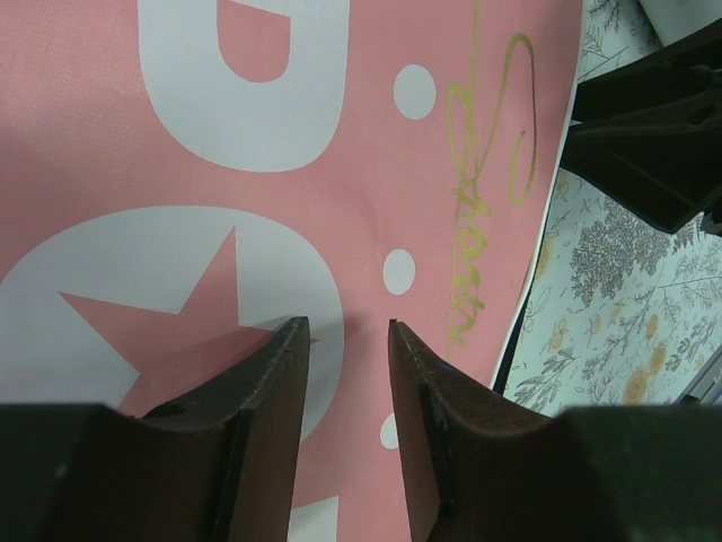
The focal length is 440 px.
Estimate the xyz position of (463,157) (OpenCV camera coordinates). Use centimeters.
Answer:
(4.4, -4.7, 17.7)

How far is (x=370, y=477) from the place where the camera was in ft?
0.578

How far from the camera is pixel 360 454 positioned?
0.171 m

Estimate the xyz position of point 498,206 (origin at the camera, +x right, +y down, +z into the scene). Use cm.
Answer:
(6.3, -3.0, 19.2)

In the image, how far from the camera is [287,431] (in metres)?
0.110

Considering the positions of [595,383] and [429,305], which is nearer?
[429,305]

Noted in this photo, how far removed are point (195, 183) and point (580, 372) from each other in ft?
0.996

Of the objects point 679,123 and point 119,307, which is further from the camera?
point 679,123

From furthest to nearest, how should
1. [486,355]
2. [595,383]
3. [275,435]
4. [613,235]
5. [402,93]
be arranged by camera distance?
[595,383]
[613,235]
[486,355]
[402,93]
[275,435]

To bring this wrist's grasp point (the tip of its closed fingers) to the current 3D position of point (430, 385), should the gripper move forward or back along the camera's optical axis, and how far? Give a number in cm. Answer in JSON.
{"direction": "back", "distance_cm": 6.0}

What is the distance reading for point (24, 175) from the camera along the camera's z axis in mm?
103

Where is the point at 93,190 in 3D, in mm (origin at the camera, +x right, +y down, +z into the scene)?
(-65, -21, 110)

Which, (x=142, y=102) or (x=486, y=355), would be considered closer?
(x=142, y=102)

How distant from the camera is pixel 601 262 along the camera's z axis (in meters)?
0.310

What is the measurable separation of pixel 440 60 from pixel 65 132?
0.125 meters

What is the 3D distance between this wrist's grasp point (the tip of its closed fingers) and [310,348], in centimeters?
1.5

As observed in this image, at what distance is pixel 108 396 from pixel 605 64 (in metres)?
0.317

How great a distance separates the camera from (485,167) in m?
0.184

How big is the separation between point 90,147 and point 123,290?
1.46 inches

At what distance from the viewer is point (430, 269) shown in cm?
17.8

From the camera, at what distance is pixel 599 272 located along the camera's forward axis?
1.020 feet

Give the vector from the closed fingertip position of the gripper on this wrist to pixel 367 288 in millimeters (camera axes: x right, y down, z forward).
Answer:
(7, -13, 12)

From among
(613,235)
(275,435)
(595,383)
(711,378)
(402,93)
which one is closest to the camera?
(275,435)

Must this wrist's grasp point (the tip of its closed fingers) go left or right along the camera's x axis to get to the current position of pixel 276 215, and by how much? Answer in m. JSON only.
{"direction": "left", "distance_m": 0.022}

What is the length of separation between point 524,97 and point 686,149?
0.249ft

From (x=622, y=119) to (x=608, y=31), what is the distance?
112mm

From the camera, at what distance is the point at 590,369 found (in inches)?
12.88
